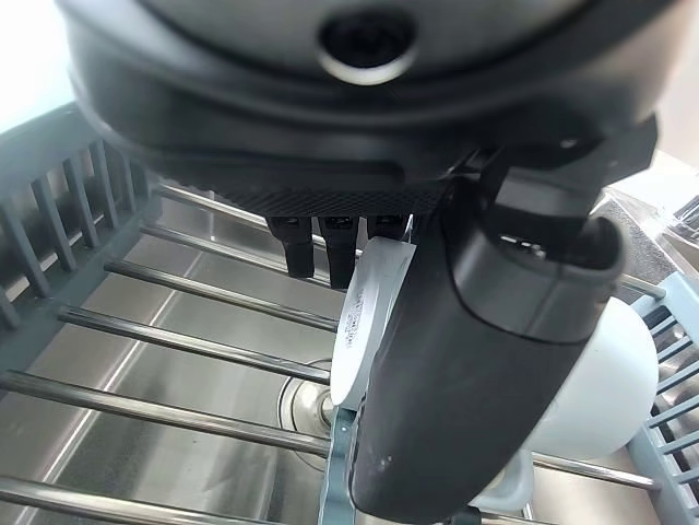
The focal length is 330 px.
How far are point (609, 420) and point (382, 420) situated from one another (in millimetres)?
77

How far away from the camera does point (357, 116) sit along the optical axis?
0.160 ft

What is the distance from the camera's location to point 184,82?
0.045 m

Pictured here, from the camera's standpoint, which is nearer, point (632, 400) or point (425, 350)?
point (425, 350)

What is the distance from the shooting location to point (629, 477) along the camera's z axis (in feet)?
0.623

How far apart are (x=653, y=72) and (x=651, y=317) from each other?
0.794 feet

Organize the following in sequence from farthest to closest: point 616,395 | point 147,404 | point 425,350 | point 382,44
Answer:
point 147,404
point 616,395
point 425,350
point 382,44

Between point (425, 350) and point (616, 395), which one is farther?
point (616, 395)

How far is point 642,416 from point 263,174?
0.429 ft

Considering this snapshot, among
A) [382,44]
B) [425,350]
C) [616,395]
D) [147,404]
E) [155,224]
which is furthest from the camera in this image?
[155,224]

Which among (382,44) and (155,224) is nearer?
(382,44)

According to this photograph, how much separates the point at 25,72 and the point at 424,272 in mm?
166

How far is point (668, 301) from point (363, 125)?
0.829ft

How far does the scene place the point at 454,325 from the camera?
5.9 cm

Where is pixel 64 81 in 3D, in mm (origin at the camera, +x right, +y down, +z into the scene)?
(-116, -75, 126)

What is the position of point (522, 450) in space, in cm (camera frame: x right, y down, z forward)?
(5.3, 5.9, 11.3)

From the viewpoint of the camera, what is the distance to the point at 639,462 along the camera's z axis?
20.5 cm

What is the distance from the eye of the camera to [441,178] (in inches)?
2.54

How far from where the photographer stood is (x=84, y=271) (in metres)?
0.160

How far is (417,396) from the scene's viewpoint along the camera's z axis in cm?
6.7

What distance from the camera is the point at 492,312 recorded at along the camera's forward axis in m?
0.055

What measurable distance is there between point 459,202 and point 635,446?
9.66 inches

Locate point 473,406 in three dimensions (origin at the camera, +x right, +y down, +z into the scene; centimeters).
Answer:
(2.1, 2.5, 6.5)
